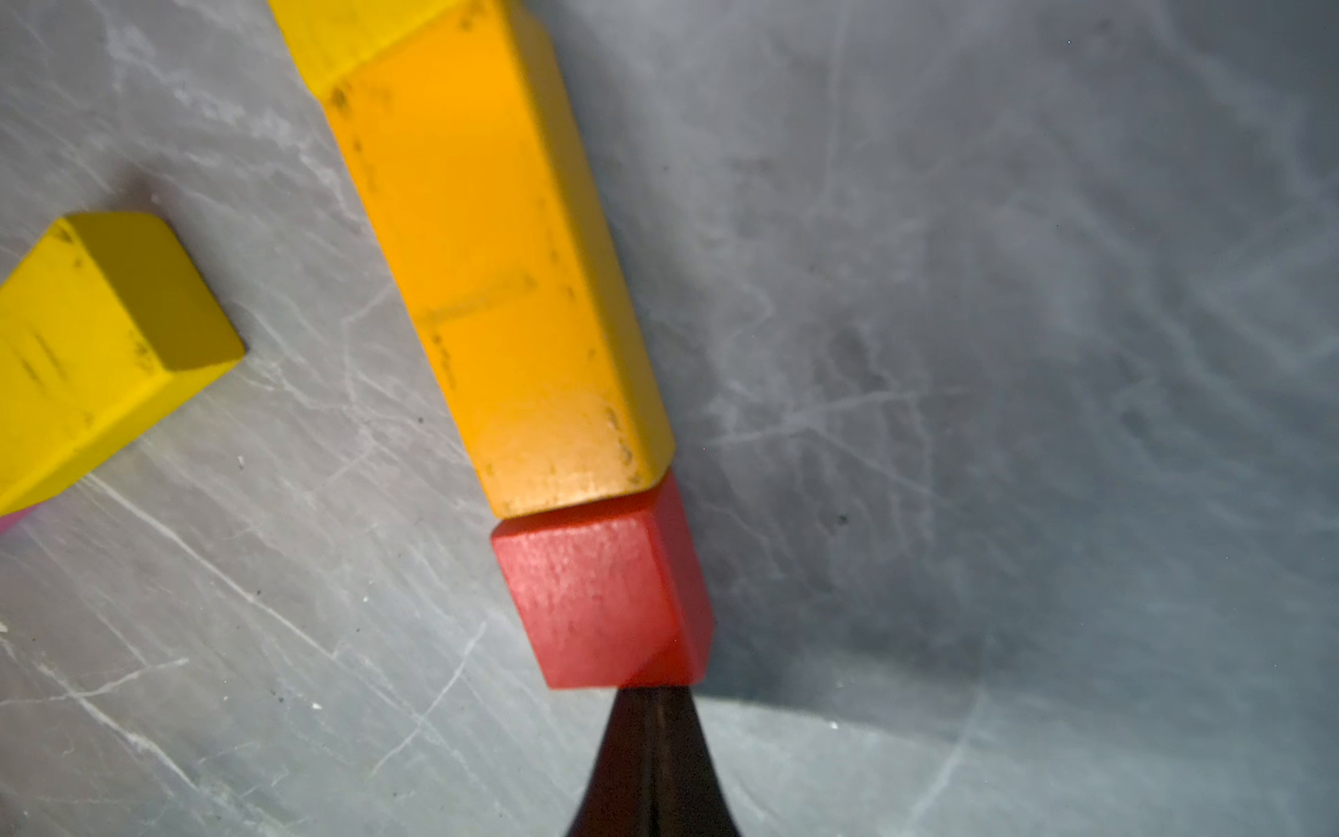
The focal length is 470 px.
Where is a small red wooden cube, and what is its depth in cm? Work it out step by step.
Location: (602, 570)
Opposite edges: (582, 505), (635, 686)
Size in the image = √((635 − 582)² + (686 − 505)²) = 189 px
Actual size ≈ 3.1 cm
Distance from the camera = focal length × actual size ÷ size in the image = 470 × 3.1 ÷ 189 = 7.7 cm
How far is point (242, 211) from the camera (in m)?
0.09
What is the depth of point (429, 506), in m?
0.10
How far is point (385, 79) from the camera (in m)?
0.06
